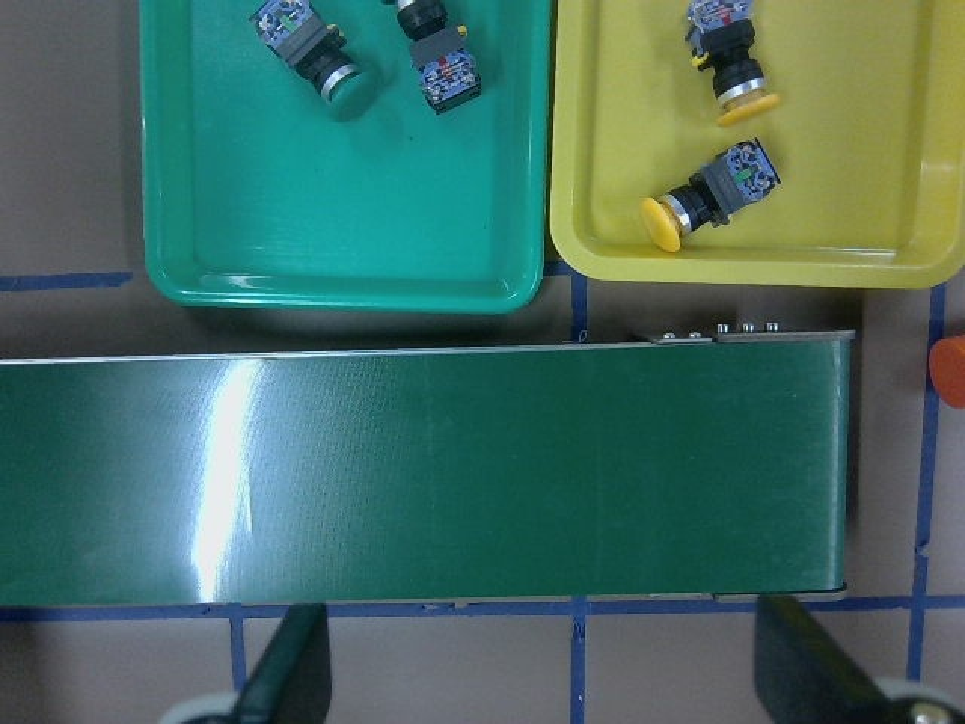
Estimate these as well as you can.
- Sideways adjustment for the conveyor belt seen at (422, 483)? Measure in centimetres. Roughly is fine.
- left: 5 centimeters
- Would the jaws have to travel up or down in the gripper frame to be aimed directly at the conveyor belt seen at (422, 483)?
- down
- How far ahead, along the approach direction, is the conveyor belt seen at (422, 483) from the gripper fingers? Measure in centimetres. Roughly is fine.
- 25 centimeters
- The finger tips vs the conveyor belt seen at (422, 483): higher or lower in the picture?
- lower
